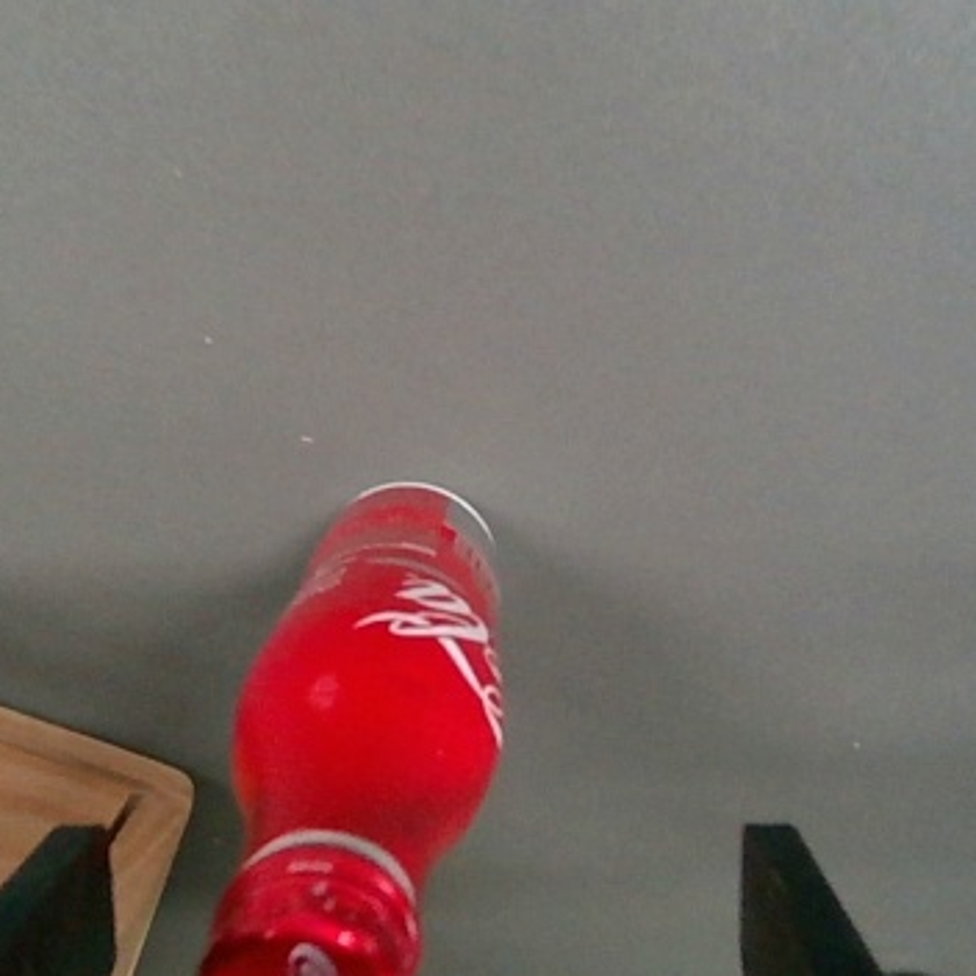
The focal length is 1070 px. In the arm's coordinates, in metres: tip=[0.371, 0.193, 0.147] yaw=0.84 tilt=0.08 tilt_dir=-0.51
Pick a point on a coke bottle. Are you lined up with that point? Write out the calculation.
Coke bottle: pixel (367, 763)
Going straight down, the gripper lands at: (424, 731)
Offset right in the picture ≈ -0.010 m
Offset up in the picture ≈ -0.002 m
Picture right, in the arm's axes = (cos(yaw), sin(yaw)) = (cos(0.84), sin(0.84)) = (0.667, 0.745)
Picture up, in the arm's axes = (-sin(yaw), cos(yaw)) = (-0.745, 0.667)
Move = offset right × picture right + offset up × picture up = -0.010 × (0.667, 0.745) + (-0.002) × (-0.745, 0.667) = (-0.005, -0.009) m
New position = tip + move = (0.371, 0.193) + (-0.005, -0.009) = (0.366, 0.184) m
Length of the move = √((-0.005)² + (-0.009)²) = 0.010 m
Lined up (within 0.02 m)? 0.010 < 0.02, so yes
